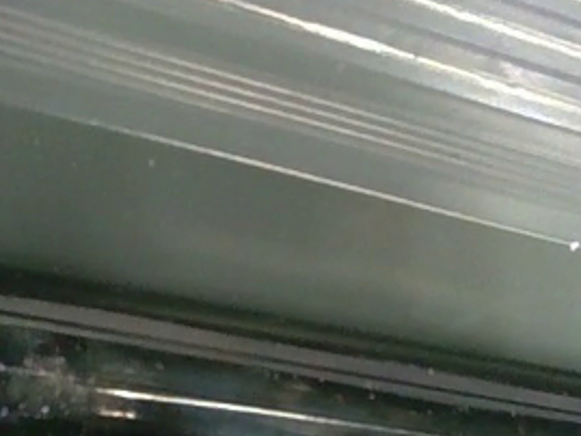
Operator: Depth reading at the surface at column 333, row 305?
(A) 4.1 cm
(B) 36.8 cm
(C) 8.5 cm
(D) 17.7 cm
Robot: C
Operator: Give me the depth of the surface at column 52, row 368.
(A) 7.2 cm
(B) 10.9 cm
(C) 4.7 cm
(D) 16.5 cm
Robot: A
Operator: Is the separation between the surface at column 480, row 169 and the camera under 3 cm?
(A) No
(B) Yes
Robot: A
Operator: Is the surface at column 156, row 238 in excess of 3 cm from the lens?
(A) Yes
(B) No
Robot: A
